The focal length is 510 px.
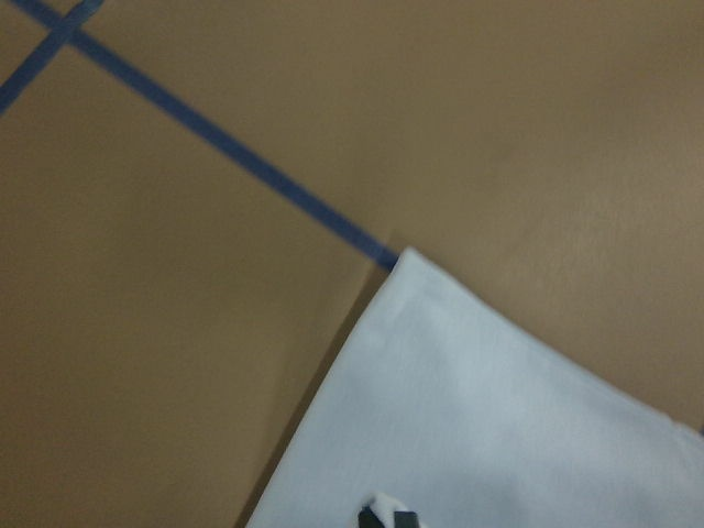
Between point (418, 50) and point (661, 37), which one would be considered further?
point (661, 37)

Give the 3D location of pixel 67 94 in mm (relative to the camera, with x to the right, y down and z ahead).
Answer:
(-133, -81, 239)

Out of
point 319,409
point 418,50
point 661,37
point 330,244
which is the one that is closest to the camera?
point 319,409

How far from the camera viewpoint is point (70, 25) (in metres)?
0.245

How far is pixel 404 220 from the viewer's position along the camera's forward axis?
0.834ft

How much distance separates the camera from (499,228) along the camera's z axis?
10.31 inches

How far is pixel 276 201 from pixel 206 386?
0.298ft

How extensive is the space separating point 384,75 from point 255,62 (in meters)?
0.066

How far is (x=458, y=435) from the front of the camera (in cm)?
23.6

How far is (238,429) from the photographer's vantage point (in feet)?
0.731

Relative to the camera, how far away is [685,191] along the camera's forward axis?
0.934 ft

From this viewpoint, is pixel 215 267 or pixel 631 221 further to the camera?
pixel 631 221

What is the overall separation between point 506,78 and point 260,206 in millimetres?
152

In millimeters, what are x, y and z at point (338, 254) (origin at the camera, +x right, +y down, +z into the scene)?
(-7, -6, 245)

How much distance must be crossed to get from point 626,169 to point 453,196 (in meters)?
0.103

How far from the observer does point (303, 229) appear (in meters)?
0.245

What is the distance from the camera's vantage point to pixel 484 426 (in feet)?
0.784

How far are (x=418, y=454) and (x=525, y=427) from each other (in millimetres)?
54

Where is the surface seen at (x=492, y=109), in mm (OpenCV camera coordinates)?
(75, -85, 274)

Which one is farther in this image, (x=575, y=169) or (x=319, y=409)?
(x=575, y=169)

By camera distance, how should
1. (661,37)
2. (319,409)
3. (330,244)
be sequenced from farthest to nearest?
1. (661,37)
2. (330,244)
3. (319,409)

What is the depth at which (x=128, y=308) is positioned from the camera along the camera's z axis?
22.6 cm

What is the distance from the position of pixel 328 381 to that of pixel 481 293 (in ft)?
0.286
